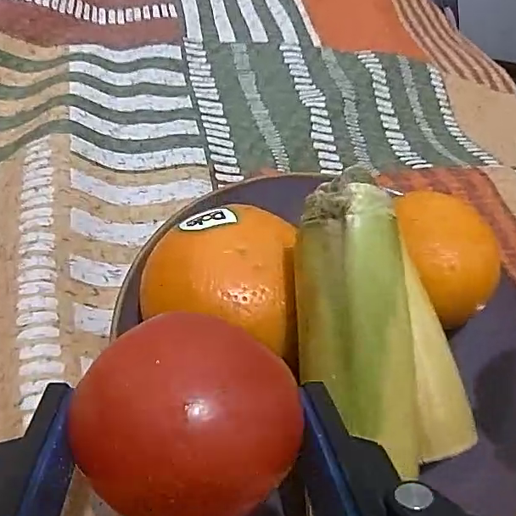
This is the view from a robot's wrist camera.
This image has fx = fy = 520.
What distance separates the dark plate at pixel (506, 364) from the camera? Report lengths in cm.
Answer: 20.2 cm
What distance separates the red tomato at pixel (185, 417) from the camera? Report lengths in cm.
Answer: 9.0 cm
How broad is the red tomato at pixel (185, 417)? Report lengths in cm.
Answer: 4.3 cm
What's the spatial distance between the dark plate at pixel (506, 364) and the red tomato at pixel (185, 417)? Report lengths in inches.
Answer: 7.3 in
